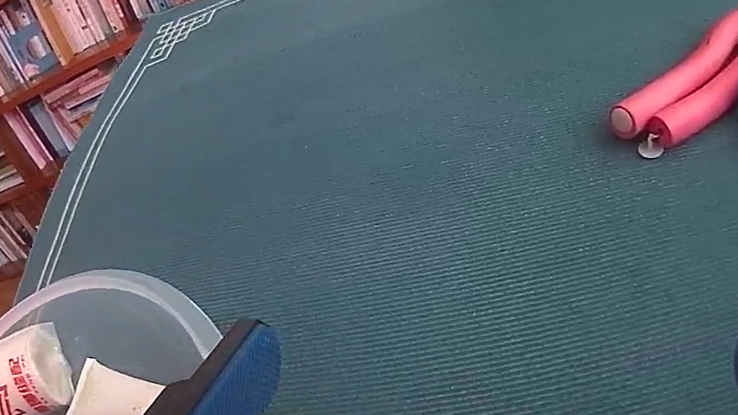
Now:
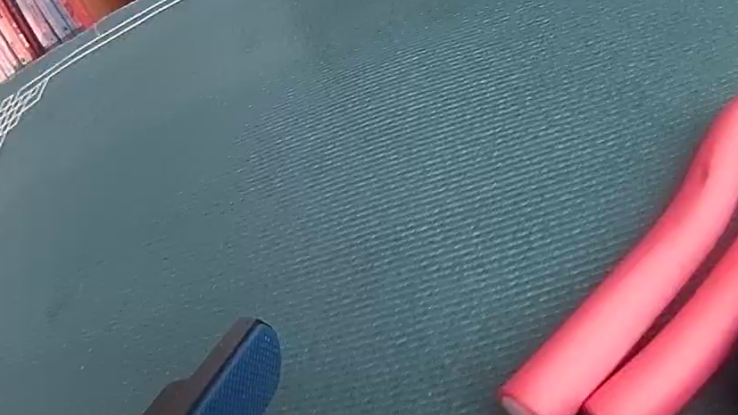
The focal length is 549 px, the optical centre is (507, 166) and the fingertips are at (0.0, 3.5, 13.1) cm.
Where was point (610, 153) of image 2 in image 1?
[661, 43]
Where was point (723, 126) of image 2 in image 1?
[719, 25]
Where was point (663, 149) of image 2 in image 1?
[688, 40]
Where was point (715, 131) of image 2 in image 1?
[714, 27]
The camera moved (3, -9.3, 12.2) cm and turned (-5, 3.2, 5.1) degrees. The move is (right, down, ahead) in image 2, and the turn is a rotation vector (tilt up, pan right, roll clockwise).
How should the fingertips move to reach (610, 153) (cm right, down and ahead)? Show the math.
Match in image 1: (661, 43)
Lens distortion: small
Without the rotation = (661, 43) rotated by (5, -3.2, -5.1) degrees = (618, -18)
Disparity in y = -18 - 153 = -171 px
Pixels from centre = -18 - 166 = -184 px
Depth = (focal length * move down - pixels from centre * move ahead) / disparity = (549 * (-9.3) - (-184) * 12.2) / (-171) = (-5105.7 - (-2244.8)) / (-171) = -2860.9 / (-171) = 16.7 cm
Right of the camera = (x - centre x) * depth / focal length = (610 - 507) * 16.7 / 549 = 3.1 cm
Down from the camera = (y - centre y) * depth / focal length = (153 - 166) * 16.7 / 549 = -0.4 cm
Offset = (right, down, depth) - fingertips = (3.1, -0.4, 16.7) - (0.0, 3.5, 13.1) = (3.1, -3.9, 3.6) cm
Between the fingers? no
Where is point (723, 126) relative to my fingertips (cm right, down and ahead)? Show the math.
Match in image 1: (719, 25)
Lens distortion: too large to triangulate
Depth by eye ~ 13.7 cm
Right of the camera ~ 5.7 cm
Down from the camera ~ -1.1 cm
Offset = (right, down, depth) - fingertips = (5.7, -1.1, 13.7) - (0.0, 3.5, 13.1) = (5.7, -4.6, 0.6) cm
Between the fingers? no
